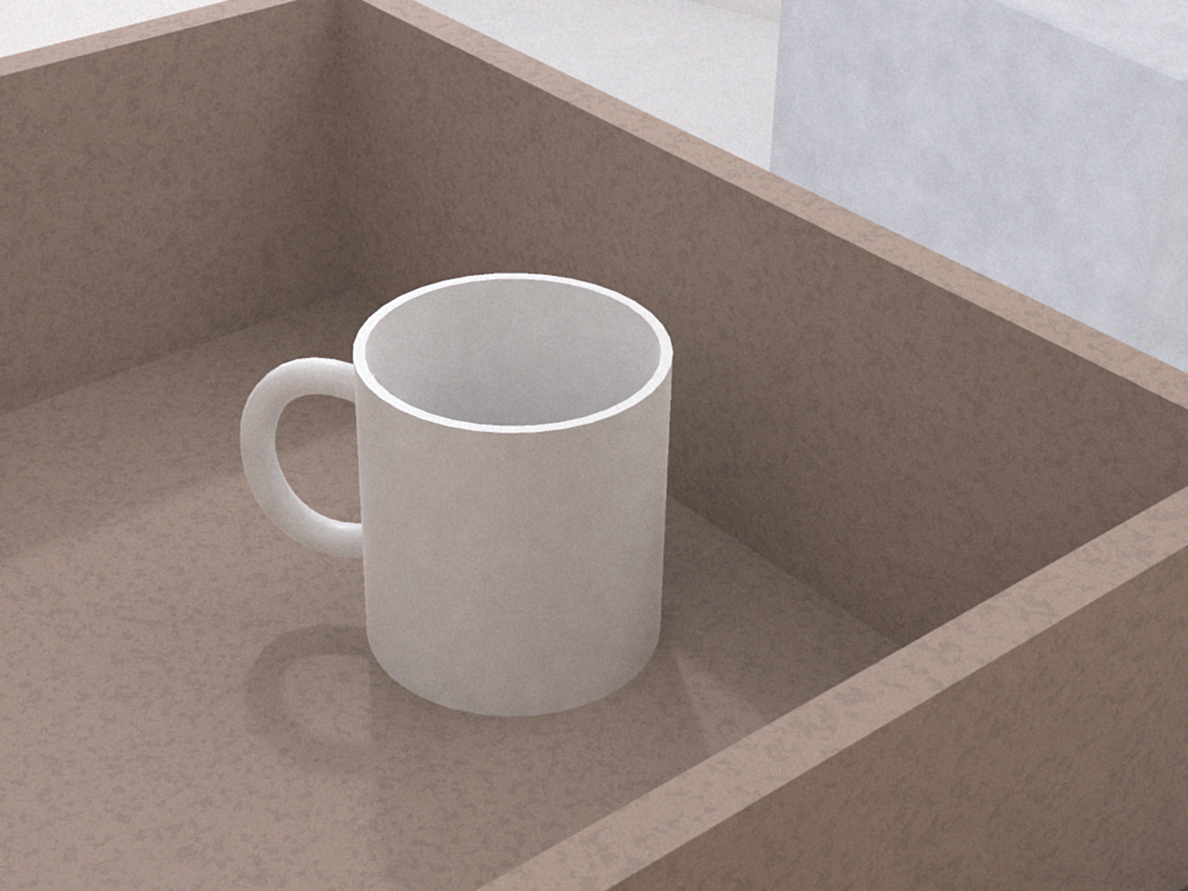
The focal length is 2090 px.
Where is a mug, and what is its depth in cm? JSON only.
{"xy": [496, 513], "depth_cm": 53.8}
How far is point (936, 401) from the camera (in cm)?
55.8
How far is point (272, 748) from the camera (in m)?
0.561
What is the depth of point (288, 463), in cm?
67.9
